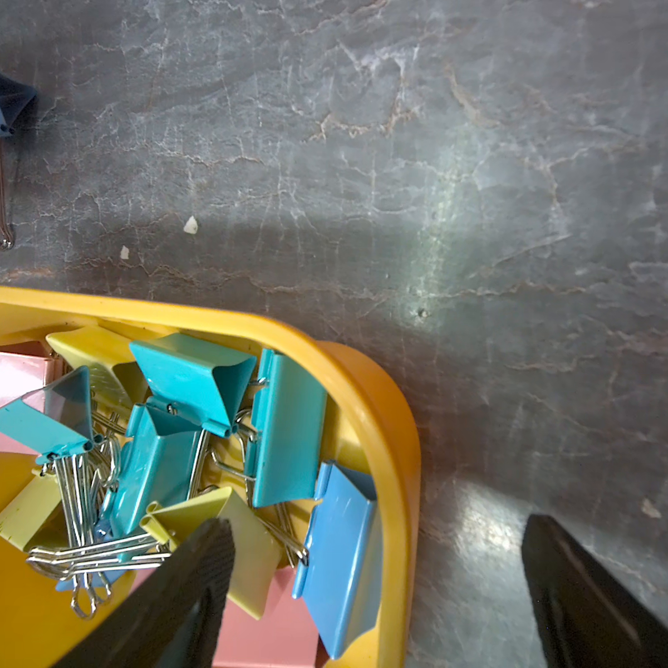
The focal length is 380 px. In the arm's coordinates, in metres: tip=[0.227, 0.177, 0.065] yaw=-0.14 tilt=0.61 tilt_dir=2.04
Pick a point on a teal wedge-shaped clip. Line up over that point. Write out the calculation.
Teal wedge-shaped clip: at (291, 395)
Spot straight below the gripper: (427, 472)
Gap right in the picture ≈ -0.043 m
Gap up in the picture ≈ 0.029 m
Picture right, in the arm's axes = (cos(yaw), sin(yaw)) = (cos(-0.14), sin(-0.14)) = (0.990, -0.140)
Picture up, in the arm's axes = (-sin(yaw), cos(yaw)) = (0.140, 0.990)
Move = gap right × picture right + gap up × picture up = -0.043 × (0.990, -0.140) + 0.029 × (0.140, 0.990) = (-0.039, 0.035) m
Target = tip + move = (0.227, 0.177) + (-0.039, 0.035) = (0.188, 0.212) m
Distance to move = √((-0.039)² + 0.035²) = 0.052 m
Lined up before the move (within 0.02 m)? 0.052 ≥ 0.02, so no
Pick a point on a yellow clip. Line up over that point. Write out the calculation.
Yellow clip: at (169, 522)
Spot straight below the gripper: (427, 472)
Gap right in the picture ≈ -0.082 m
Gap up in the picture ≈ -0.014 m
Picture right, in the arm's axes = (cos(yaw), sin(yaw)) = (cos(-0.14), sin(-0.14)) = (0.990, -0.140)
Picture up, in the arm's axes = (-sin(yaw), cos(yaw)) = (0.140, 0.990)
Move = gap right × picture right + gap up × picture up = -0.082 × (0.990, -0.140) + (-0.014) × (0.140, 0.990) = (-0.083, -0.002) m
Target = tip + move = (0.227, 0.177) + (-0.083, -0.002) = (0.144, 0.175) m
Distance to move = √((-0.083)² + (-0.002)²) = 0.083 m
Lined up before the move (within 0.02 m)? 0.083 ≥ 0.02, so no
